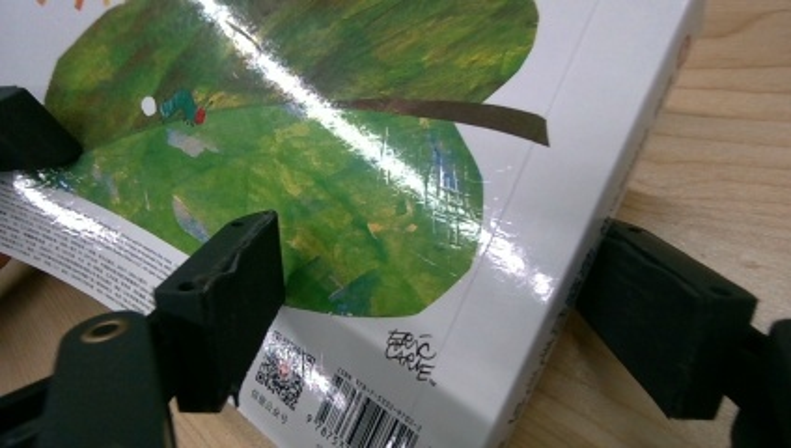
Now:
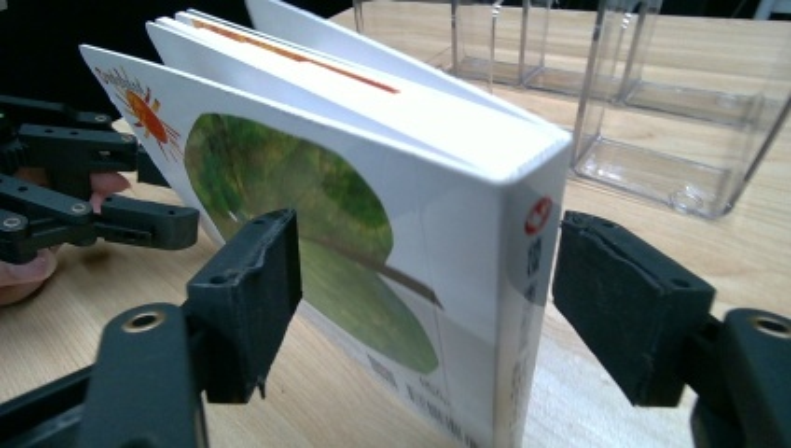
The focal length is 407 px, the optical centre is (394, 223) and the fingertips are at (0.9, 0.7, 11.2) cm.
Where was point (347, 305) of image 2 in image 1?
[327, 215]
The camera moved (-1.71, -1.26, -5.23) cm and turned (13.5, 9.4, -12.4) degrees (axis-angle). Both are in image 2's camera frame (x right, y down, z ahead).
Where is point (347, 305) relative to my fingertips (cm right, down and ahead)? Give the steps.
Same point in image 1: (327, 215)
Lens distortion: small
Without the rotation = (327, 215) rotated by (-13.5, -9.4, 12.4) degrees = (247, 291)
Shift in x = 247 - 347 = -100 px
Pixels from centre = 247 - 394 = -147 px
Depth = (focal length * move right - pixels from centre * move ahead) / shift = (407 * (-1.71) - (-147) * (-5.23)) / (-100) = (-695.97 - 768.81) / (-100) = -1464.78 / (-100) = 14.6 cm
Right of the camera = (x - centre x) * depth / focal length = (347 - 394) * 14.6 / 407 = -1.7 cm
Down from the camera = (y - centre y) * depth / focal length = (305 - 223) * 14.6 / 407 = 2.9 cm
Offset = (right, down, depth) - fingertips = (-1.7, 2.9, 14.6) - (0.9, 0.7, 11.2) = (-2.6, 2.2, 3.4) cm
Between the fingers? no
